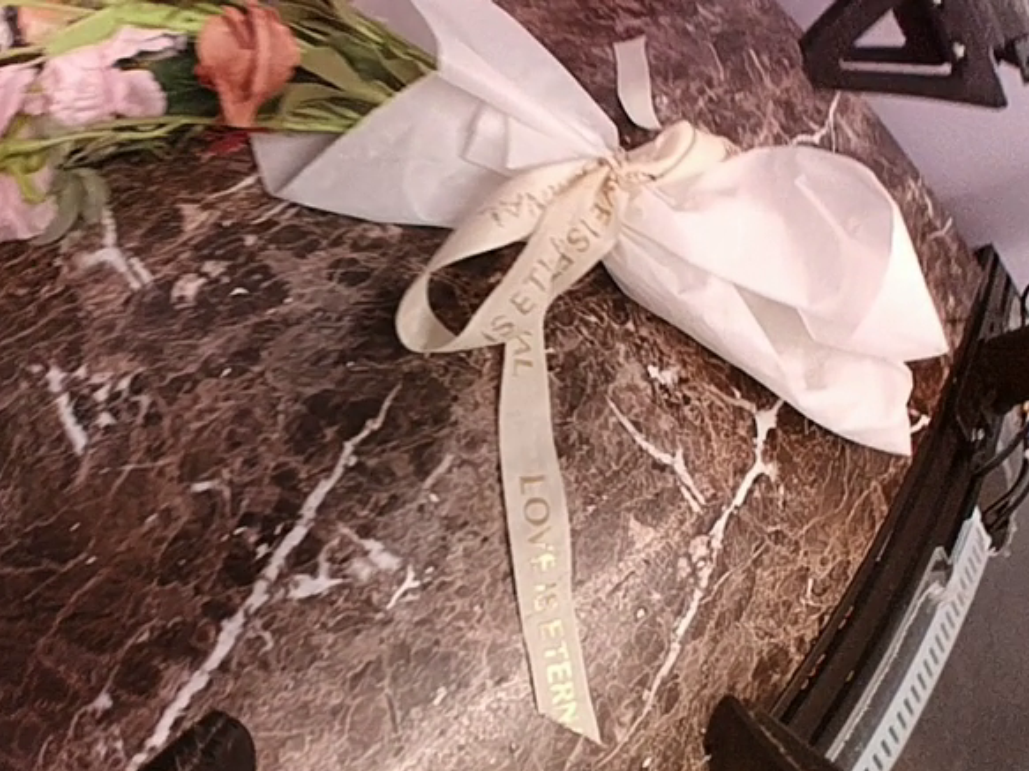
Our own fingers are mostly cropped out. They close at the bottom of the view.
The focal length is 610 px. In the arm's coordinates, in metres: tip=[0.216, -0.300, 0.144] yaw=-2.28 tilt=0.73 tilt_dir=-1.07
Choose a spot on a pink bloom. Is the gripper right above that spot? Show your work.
Pink bloom: at (85, 89)
Where the gripper would land: (373, 655)
Offset right in the picture ≈ -0.135 m
Offset up in the picture ≈ 0.208 m
Picture right, in the arm's axes = (cos(yaw), sin(yaw)) = (cos(-2.28), sin(-2.28)) = (-0.651, -0.759)
Picture up, in the arm's axes = (-sin(yaw), cos(yaw)) = (0.759, -0.651)
Move = offset right × picture right + offset up × picture up = -0.135 × (-0.651, -0.759) + 0.208 × (0.759, -0.651) = (0.246, -0.033) m
Goal = tip + move = (0.216, -0.300) + (0.246, -0.033) = (0.462, -0.333) m
Length of the move = √(0.246² + (-0.033)²) = 0.248 m
Lined up (within 0.02 m)? 0.248 ≥ 0.02, so no
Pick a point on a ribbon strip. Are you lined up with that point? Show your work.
Ribbon strip: at (567, 207)
Where the gripper would land: (373, 655)
Offset right in the picture ≈ 0.064 m
Offset up in the picture ≈ 0.170 m
Picture right, in the arm's axes = (cos(yaw), sin(yaw)) = (cos(-2.28), sin(-2.28)) = (-0.651, -0.759)
Picture up, in the arm's axes = (-sin(yaw), cos(yaw)) = (0.759, -0.651)
Move = offset right × picture right + offset up × picture up = 0.064 × (-0.651, -0.759) + 0.170 × (0.759, -0.651) = (0.087, -0.159) m
Goal = tip + move = (0.216, -0.300) + (0.087, -0.159) = (0.303, -0.459) m
Length of the move = √(0.087² + (-0.159)²) = 0.181 m
Lined up (within 0.02 m)? 0.181 ≥ 0.02, so no
